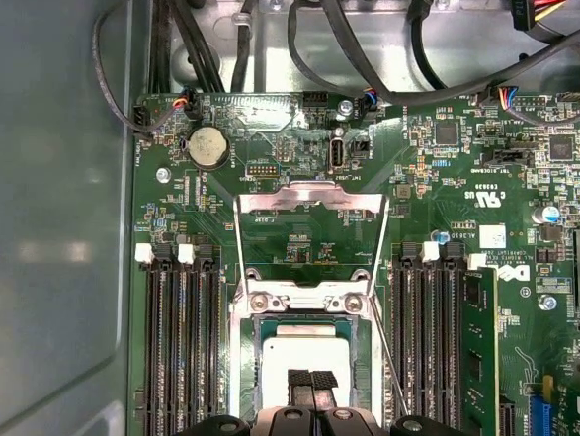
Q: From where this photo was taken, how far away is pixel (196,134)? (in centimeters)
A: 19.9 cm
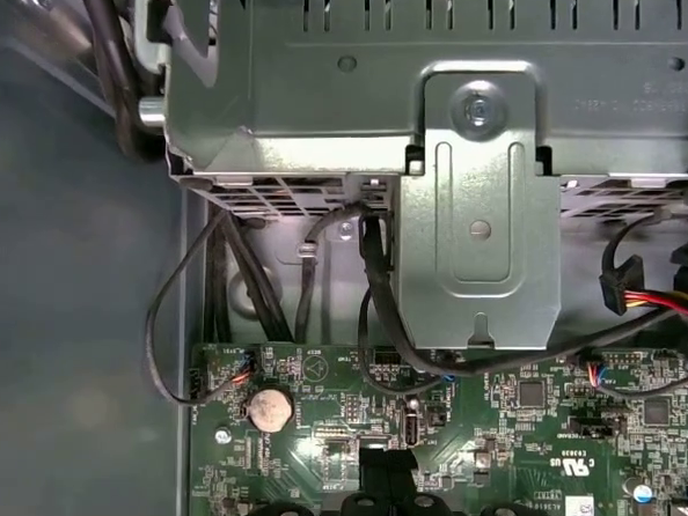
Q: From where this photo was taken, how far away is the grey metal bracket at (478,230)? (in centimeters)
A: 13.7 cm
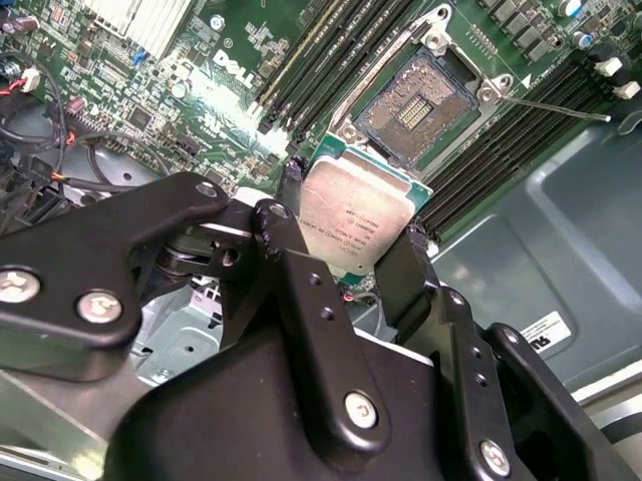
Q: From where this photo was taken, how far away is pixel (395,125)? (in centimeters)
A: 24.8 cm
